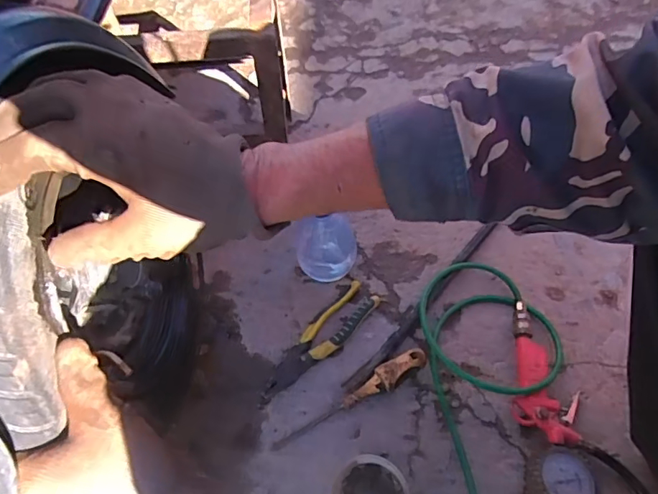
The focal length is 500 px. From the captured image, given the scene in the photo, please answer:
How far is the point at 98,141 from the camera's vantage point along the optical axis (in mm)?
269

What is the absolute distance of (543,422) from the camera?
1.859ft

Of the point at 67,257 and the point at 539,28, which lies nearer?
the point at 67,257

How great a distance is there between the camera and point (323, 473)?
22.59 inches

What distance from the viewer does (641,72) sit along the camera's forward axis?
0.881 ft

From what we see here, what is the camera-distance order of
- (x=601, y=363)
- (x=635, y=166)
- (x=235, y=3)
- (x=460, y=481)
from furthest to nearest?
(x=235, y=3) → (x=601, y=363) → (x=460, y=481) → (x=635, y=166)

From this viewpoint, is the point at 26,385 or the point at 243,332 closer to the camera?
the point at 26,385

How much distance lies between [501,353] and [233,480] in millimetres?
367

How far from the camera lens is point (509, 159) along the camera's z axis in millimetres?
308

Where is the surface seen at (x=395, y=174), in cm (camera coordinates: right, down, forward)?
(4.2, -4.6, 31.7)

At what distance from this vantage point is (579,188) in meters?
0.315

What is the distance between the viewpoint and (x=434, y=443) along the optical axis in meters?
0.586

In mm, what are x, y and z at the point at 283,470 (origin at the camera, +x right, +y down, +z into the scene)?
(-53, 261, 581)

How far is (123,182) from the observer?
0.280 meters

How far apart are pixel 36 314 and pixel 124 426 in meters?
0.087

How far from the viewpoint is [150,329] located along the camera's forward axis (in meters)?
0.489

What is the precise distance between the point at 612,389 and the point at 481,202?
42.8 cm

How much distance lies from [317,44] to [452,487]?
0.853m

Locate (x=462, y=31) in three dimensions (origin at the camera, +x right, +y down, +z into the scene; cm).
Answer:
(28.1, -45.2, 104.2)

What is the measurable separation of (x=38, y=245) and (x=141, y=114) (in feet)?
0.362

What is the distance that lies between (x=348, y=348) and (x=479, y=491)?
22.3cm

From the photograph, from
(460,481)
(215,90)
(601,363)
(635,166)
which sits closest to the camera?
(635,166)

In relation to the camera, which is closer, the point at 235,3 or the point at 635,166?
the point at 635,166
